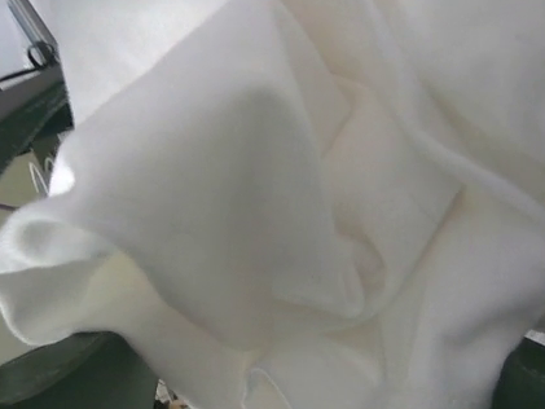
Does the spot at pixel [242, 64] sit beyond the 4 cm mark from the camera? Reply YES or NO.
YES
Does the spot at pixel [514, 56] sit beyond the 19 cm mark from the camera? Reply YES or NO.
NO
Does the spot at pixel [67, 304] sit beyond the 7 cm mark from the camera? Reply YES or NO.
YES
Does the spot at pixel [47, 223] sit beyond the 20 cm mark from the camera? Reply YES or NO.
NO
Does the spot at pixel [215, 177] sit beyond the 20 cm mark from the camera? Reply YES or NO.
NO
